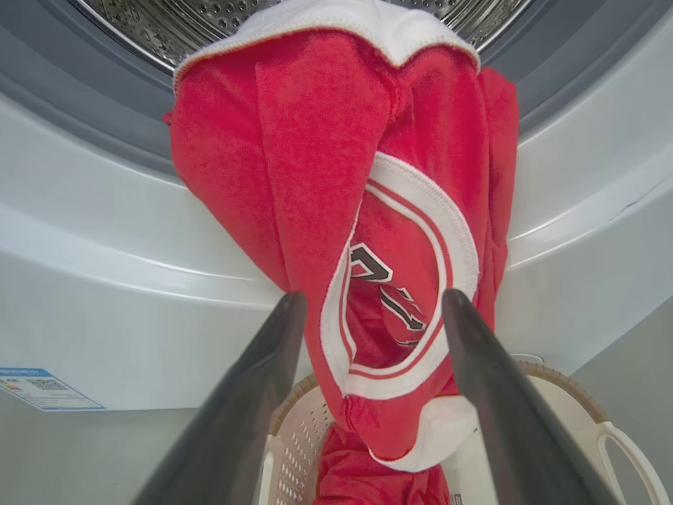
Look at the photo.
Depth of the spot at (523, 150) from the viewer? ~0.180 metres
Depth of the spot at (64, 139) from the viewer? ~0.195 metres
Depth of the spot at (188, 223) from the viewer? ~0.228 metres
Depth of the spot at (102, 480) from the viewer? ~0.342 metres
